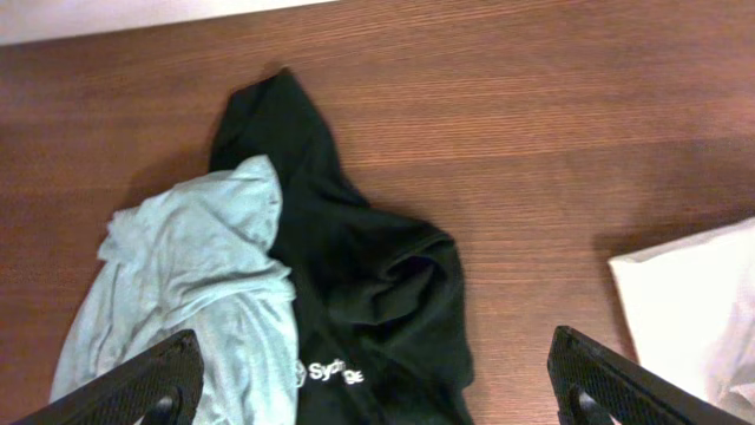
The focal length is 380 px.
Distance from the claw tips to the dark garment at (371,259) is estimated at 202 mm.
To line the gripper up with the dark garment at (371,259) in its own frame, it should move 6 mm to the left and 90 mm down.
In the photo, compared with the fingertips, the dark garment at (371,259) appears higher.
